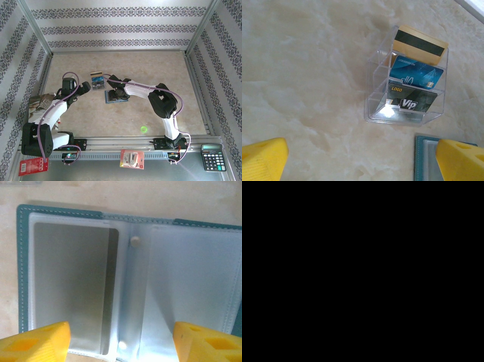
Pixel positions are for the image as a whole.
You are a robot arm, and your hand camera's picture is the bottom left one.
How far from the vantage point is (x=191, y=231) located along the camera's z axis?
0.08 meters

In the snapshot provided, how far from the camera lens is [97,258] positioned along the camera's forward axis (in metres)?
0.09

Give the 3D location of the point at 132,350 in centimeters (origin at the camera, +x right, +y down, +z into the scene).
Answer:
(0.7, 5.2, 9.9)

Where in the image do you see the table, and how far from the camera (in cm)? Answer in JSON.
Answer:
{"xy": [76, 192], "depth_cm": 9.6}

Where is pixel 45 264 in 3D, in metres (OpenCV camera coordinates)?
(-0.050, -0.006, 0.098)

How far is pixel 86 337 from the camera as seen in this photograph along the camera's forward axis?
10.2 cm

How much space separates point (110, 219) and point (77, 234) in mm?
21

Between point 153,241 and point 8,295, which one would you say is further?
point 8,295

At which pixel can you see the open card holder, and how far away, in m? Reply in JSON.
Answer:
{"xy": [189, 275], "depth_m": 0.085}

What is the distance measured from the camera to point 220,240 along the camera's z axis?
0.268 feet

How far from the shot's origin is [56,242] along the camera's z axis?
0.308 feet

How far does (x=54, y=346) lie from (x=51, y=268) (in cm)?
4.8

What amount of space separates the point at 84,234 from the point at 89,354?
8.3 centimetres

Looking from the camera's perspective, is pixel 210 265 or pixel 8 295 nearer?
pixel 210 265

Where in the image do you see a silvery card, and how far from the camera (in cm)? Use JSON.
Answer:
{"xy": [72, 282], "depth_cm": 9.7}

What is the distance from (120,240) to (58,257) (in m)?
0.04

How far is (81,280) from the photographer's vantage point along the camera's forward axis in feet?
0.31

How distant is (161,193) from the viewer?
3.53 inches

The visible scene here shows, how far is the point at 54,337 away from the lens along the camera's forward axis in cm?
7.4
